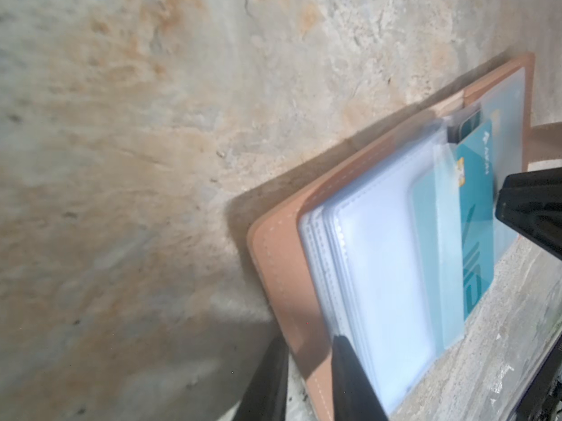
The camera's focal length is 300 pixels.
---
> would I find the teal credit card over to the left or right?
right
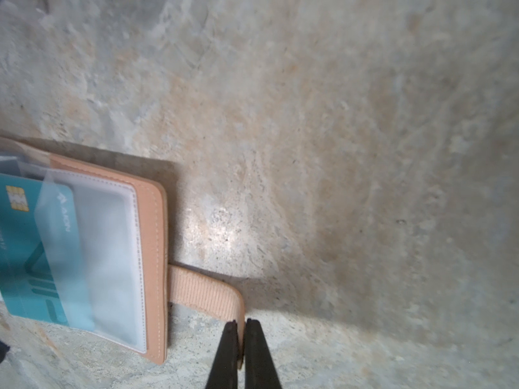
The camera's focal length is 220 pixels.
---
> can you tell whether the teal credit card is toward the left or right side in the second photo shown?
left
